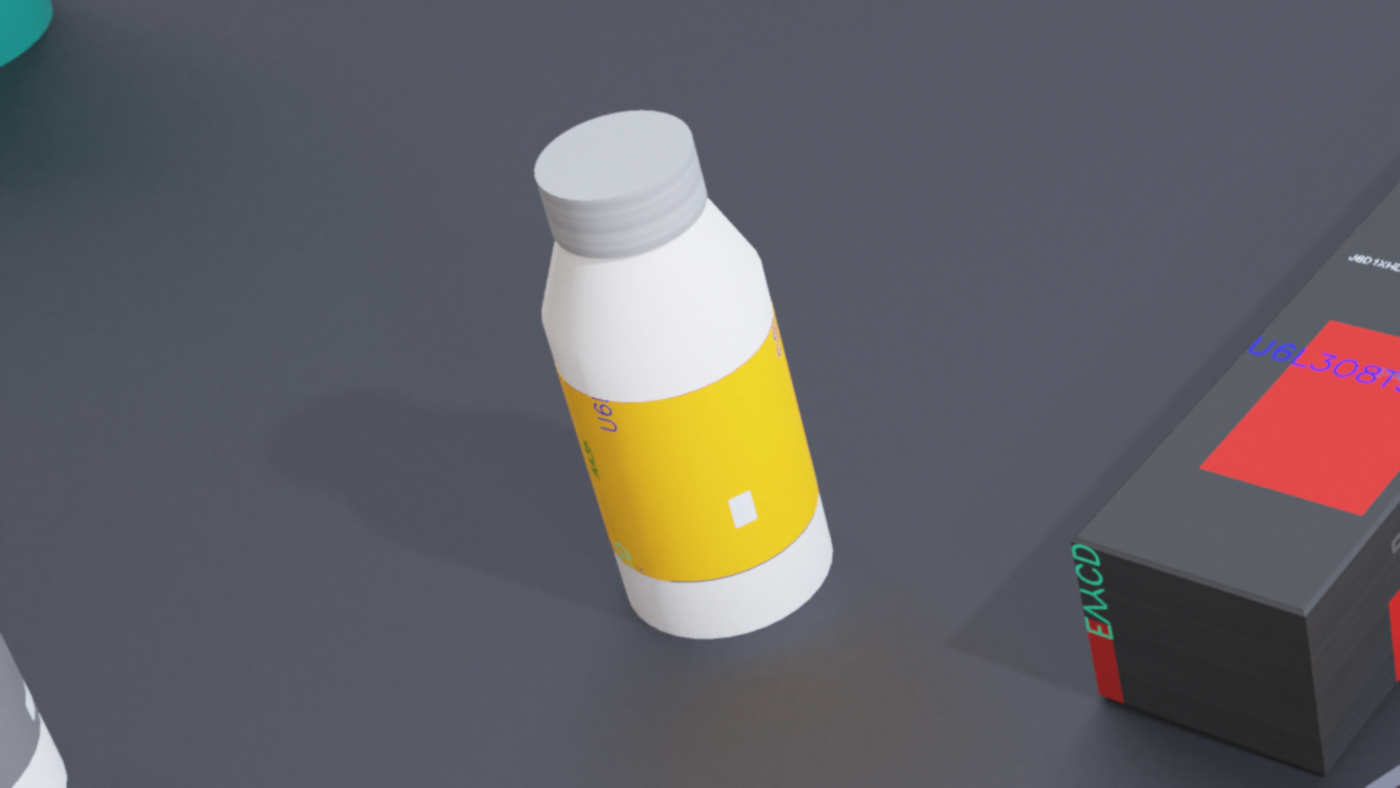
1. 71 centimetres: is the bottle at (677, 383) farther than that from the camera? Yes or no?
no
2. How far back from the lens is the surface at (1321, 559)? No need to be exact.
48 centimetres or so.
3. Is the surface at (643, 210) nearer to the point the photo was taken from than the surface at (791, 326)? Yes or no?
yes
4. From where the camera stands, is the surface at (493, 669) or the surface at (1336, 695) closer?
The surface at (1336, 695) sits closer.
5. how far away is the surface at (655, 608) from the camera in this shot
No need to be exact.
I'd estimate 56 centimetres.
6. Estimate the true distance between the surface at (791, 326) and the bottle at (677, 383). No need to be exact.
I'd say 12 centimetres.
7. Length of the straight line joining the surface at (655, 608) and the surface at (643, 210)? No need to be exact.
Somewhere around 9 centimetres.
